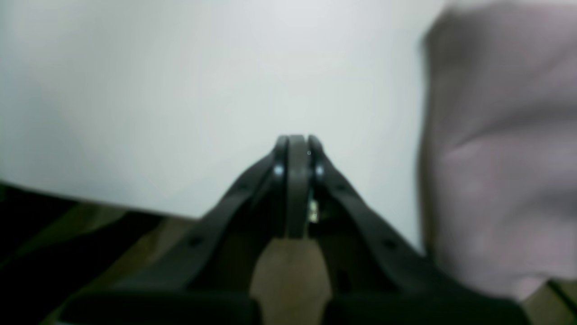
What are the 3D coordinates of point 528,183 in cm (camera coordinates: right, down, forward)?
(13.5, 1.1, 13.9)

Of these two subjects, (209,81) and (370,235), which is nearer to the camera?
(370,235)

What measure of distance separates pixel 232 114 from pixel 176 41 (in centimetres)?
4.4

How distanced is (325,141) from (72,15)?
0.140 metres

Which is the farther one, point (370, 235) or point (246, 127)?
point (246, 127)

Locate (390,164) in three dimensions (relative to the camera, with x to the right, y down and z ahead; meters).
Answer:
(0.055, 0.000, 0.140)

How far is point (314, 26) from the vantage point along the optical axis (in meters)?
0.120

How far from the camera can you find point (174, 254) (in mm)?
59

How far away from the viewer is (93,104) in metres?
0.130

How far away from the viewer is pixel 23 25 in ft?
0.388

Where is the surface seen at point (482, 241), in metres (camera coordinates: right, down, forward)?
(0.114, 0.046, 0.147)

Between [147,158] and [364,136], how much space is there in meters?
0.124

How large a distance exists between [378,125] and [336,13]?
6.0cm

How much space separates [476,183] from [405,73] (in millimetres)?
76

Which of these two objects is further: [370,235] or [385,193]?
[385,193]

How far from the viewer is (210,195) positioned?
144 mm

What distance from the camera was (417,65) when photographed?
12.5 cm

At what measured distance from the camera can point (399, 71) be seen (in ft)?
0.413

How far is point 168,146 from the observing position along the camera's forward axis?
13.8 cm

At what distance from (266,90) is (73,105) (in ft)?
0.343

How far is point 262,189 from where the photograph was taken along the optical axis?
9.0 centimetres
